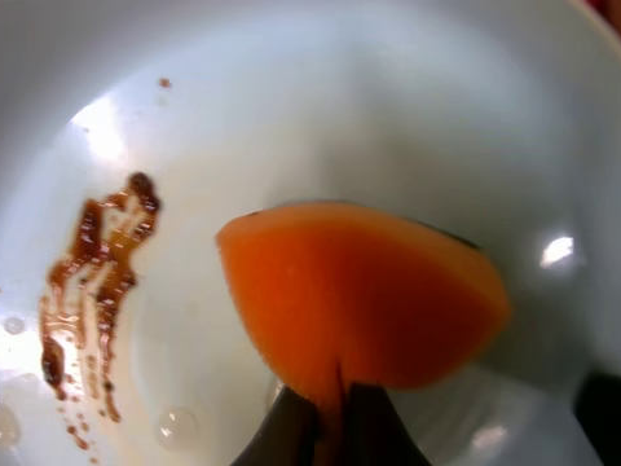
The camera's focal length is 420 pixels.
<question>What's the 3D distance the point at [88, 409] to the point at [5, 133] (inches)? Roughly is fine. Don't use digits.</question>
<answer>three inches</answer>
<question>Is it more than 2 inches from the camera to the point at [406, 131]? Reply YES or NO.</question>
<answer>YES</answer>
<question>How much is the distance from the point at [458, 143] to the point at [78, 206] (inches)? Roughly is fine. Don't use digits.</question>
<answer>four inches</answer>
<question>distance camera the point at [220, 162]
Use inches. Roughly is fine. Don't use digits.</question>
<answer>four inches</answer>
